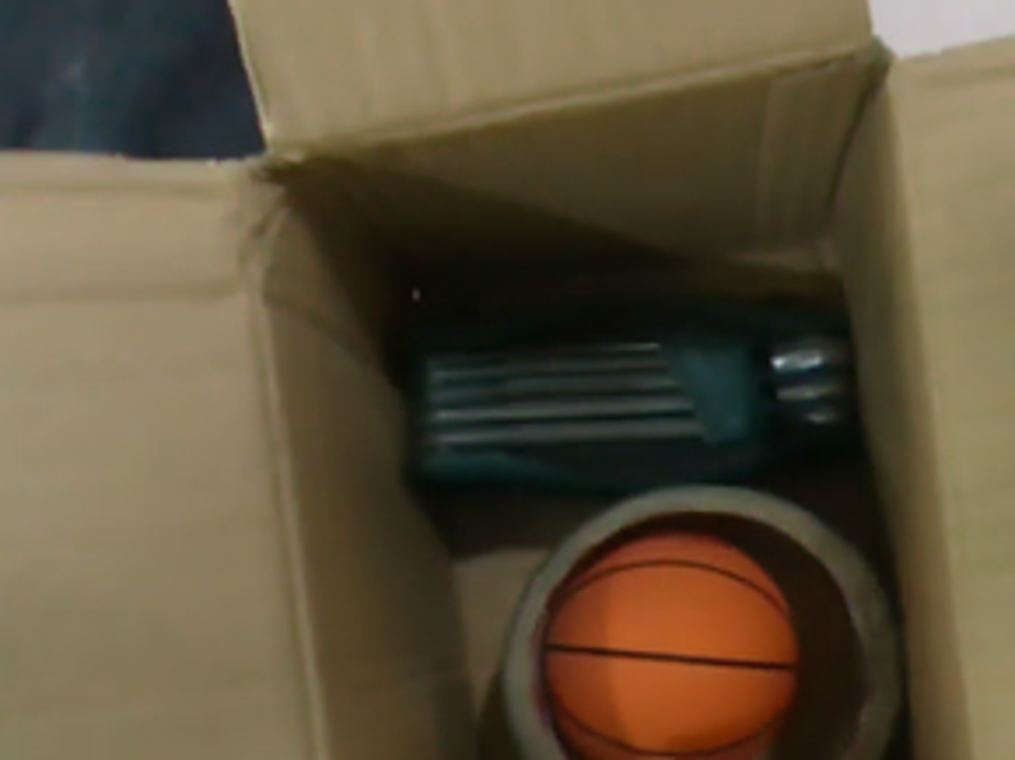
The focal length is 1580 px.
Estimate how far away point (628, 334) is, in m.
0.37
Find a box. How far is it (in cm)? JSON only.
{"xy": [572, 120], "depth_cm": 27.5}
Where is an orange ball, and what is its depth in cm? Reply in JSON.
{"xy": [673, 656], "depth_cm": 34.4}
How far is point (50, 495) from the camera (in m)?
0.25
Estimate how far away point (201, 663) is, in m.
0.25
